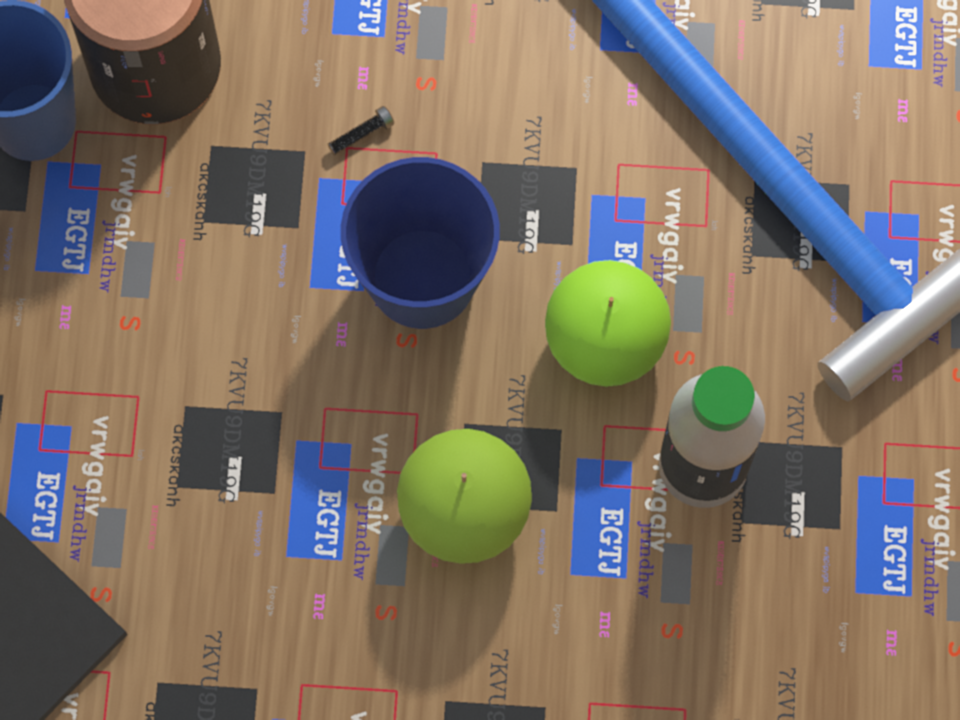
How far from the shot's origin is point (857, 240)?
150.5cm

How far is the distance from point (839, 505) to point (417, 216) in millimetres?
275

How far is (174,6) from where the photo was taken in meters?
1.45

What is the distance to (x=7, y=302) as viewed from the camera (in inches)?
59.84

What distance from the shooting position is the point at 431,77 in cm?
155.9

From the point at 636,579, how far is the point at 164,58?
37.0 centimetres

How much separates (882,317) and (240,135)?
366 millimetres

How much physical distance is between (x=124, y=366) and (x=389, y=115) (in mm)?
200

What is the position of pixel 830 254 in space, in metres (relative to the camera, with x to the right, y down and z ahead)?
(0.189, -0.057, 1.509)

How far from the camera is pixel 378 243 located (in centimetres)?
151.4

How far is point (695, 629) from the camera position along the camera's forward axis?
4.813 ft

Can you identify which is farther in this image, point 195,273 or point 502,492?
point 195,273

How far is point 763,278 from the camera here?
1.52 meters

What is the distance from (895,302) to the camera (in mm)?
1495

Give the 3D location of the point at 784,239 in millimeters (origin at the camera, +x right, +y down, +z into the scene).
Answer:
(167, -66, 1531)
